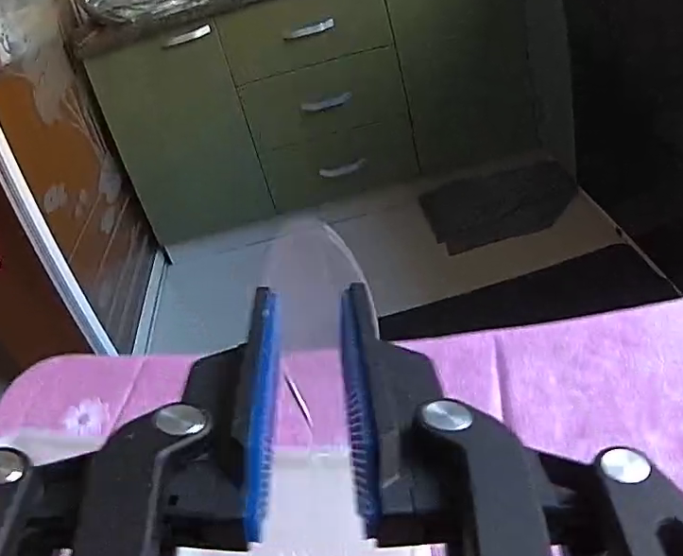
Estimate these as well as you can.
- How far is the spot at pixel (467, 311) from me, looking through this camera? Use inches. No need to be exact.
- Roughly 56 inches.
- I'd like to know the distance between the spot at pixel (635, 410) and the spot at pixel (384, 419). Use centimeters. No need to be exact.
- Approximately 28 centimeters.
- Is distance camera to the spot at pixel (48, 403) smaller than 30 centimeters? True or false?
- false
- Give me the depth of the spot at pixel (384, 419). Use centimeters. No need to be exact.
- 9 centimeters.
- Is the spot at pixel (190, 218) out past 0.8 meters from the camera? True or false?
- true
